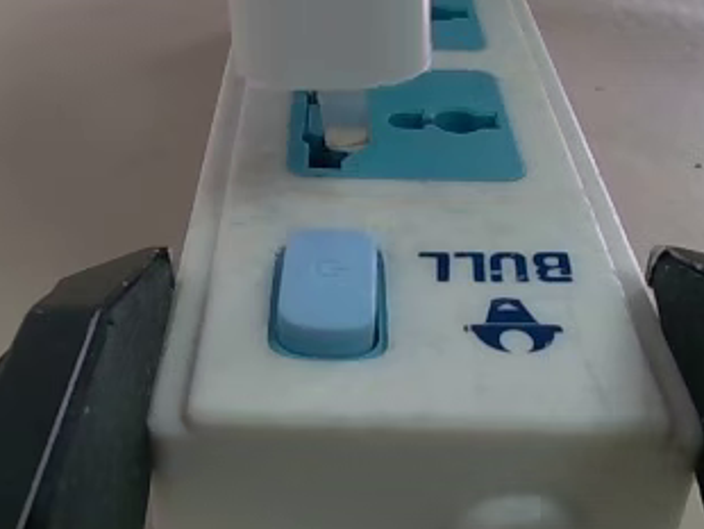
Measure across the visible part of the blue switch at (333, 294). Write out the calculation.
Actual size ~ 1.1 cm
Edge pixels: (275, 294), (380, 294)
Apparent size = 380 - 275 = 105 px
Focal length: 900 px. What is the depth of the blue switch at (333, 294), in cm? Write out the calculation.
Depth = focal length * actual size / apparent size = 900 * 1.1 / 105 = 9.4 cm
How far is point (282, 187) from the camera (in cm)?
11.8
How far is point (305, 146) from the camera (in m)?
0.13
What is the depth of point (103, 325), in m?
0.08
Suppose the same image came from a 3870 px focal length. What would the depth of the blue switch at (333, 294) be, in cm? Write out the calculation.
Depth = focal length * actual size / apparent size = 3870 * 1.1 / 105 = 40.5 cm
